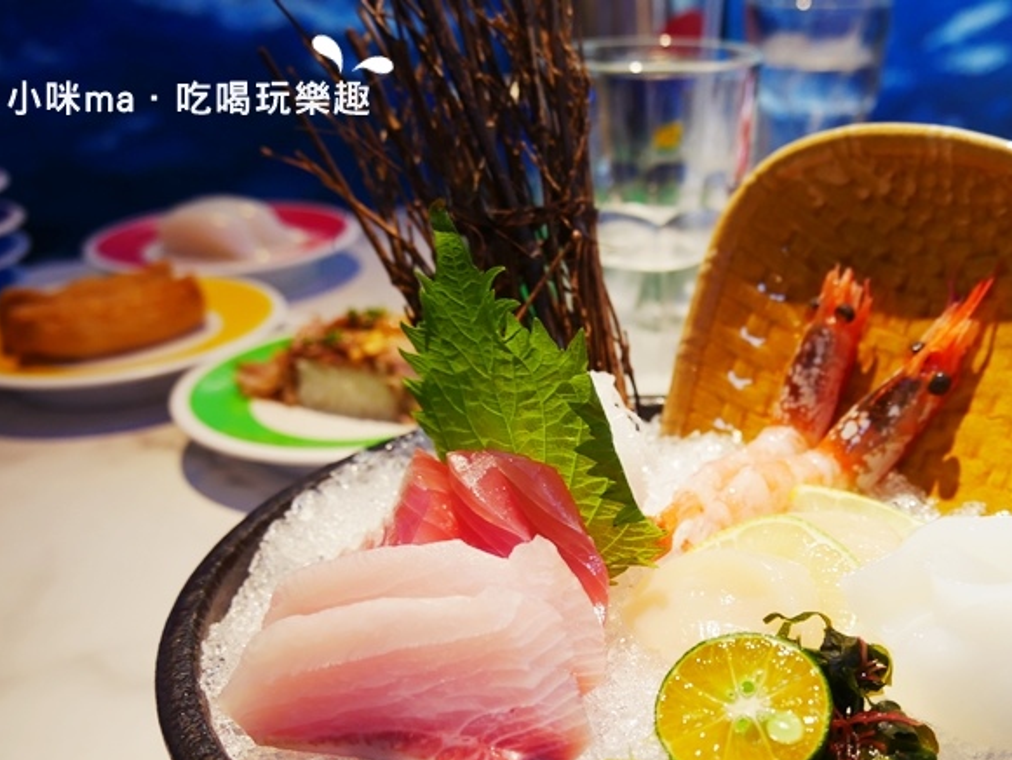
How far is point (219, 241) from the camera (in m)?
0.62
